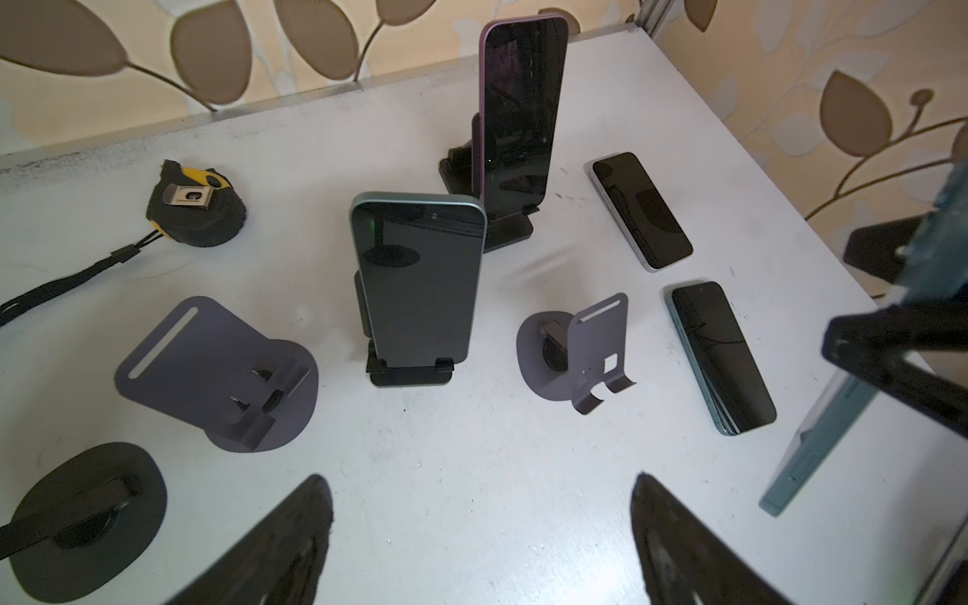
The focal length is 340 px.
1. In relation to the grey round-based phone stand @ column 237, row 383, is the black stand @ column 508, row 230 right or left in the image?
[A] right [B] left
[A] right
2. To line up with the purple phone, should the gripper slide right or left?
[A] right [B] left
[A] right
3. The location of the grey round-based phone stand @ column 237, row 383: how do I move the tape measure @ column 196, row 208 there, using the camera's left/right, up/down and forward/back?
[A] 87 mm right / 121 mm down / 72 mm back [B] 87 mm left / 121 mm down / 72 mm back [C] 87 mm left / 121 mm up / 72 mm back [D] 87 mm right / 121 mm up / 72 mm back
[A] 87 mm right / 121 mm down / 72 mm back
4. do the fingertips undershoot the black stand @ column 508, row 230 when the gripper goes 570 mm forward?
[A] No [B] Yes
[A] No
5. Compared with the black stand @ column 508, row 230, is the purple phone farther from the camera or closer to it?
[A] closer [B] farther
[A] closer
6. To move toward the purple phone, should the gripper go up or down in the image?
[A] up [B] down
[A] up
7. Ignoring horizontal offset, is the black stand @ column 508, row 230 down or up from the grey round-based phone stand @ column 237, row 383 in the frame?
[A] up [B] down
[A] up
